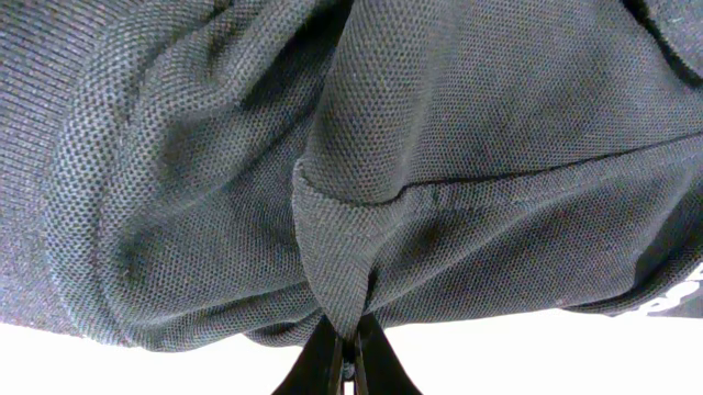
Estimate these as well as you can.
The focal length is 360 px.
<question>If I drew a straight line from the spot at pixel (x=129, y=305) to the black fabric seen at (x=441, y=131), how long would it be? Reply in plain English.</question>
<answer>Approximately 9.7 centimeters.</answer>
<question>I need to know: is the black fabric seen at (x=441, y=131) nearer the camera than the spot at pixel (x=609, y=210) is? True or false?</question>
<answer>true</answer>
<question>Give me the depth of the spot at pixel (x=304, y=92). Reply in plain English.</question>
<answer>About 9.1 centimeters from the camera.</answer>
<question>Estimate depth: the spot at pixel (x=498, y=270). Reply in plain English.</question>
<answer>It's roughly 12.5 centimeters from the lens.</answer>
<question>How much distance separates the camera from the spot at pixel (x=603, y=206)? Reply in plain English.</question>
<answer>Roughly 12.5 centimeters from the viewpoint.</answer>
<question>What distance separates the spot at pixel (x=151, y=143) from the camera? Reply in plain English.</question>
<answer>That's 8.1 centimeters.</answer>
